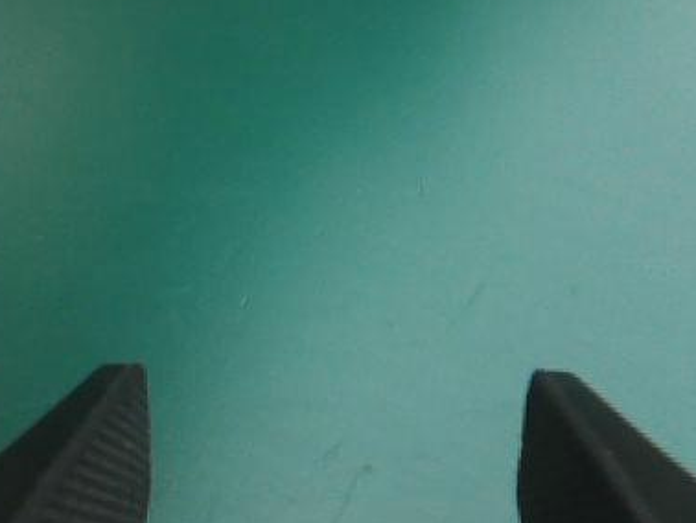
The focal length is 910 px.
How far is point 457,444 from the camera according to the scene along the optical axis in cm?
32.5

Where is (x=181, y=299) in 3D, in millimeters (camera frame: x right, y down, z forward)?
(-64, 14, 348)

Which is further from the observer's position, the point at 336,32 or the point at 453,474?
the point at 336,32

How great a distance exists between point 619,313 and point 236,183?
160 millimetres

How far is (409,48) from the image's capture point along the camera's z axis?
413 mm

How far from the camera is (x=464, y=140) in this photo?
39.0cm

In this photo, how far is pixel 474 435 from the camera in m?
0.33

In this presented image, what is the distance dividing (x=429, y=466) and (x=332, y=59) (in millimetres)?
187

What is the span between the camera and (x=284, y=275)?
0.35 meters

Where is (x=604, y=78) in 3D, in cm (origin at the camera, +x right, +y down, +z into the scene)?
(11.6, -8.3, 40.9)

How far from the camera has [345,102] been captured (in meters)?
0.40

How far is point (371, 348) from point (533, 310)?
64mm

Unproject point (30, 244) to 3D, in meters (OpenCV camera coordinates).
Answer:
(-0.125, -0.007, 0.357)

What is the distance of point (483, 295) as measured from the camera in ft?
1.16

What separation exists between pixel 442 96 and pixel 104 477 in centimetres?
32.2

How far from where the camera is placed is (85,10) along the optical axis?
0.42m

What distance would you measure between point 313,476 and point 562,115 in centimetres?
19.1

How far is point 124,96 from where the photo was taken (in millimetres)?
394

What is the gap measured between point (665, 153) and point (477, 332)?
0.396ft
